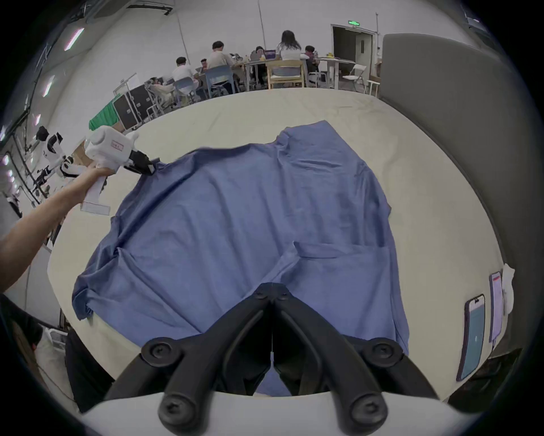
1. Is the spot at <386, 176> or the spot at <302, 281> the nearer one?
the spot at <302, 281>
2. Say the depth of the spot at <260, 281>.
approx. 19.4 cm
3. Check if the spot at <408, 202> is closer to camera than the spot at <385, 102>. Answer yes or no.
yes
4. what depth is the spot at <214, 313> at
approx. 17.4 cm
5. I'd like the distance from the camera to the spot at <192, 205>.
approx. 28.5 cm
